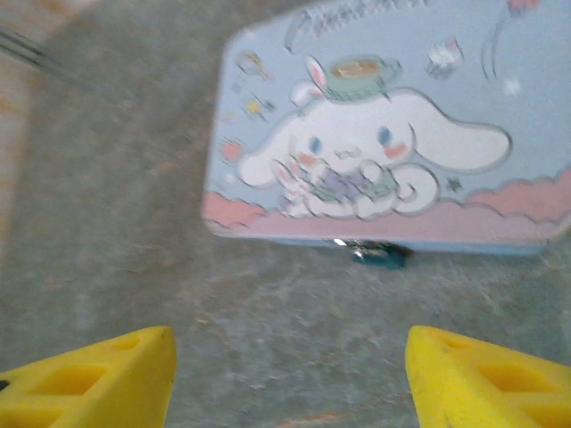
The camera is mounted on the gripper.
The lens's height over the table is 217 millimetres.
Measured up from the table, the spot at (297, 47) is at 76 millimetres.
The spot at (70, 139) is 0 millimetres above the table.
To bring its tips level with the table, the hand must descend 133 millimetres.
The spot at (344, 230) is 74 millimetres above the table.
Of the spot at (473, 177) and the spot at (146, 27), the spot at (473, 177) is higher.
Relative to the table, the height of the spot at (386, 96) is 75 millimetres.
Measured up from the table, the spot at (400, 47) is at 75 millimetres.
